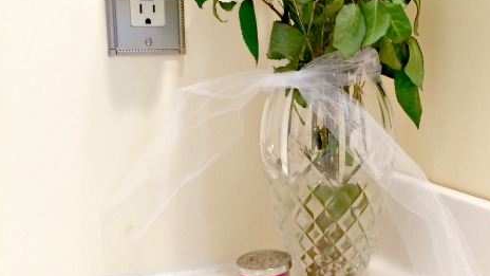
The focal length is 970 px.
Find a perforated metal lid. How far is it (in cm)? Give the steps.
Location: (263, 263)
Endpoints: (238, 265), (290, 260)
Apparent span = √((290 - 238)² + (265 - 260)²) = 52 px
True span ≈ 4.5 cm
Distance from the camera = focal length · true span / apparent span = 970 · 4.5 / 52 = 83.9 cm
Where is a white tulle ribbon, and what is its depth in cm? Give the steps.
Location: (377, 153)
Endpoints: (174, 115), (475, 261)
Apparent span = √((475 - 174)² + (261 - 115)²) = 335 px
True span ≈ 28.0 cm
Distance from the camera = focal length · true span / apparent span = 970 · 28.0 / 335 = 81.1 cm
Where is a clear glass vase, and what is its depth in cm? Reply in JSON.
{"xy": [325, 184], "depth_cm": 79.7}
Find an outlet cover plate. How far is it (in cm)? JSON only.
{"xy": [123, 8], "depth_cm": 82.4}
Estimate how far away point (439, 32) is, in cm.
85.2
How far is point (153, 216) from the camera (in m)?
0.86
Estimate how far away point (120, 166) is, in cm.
85.0
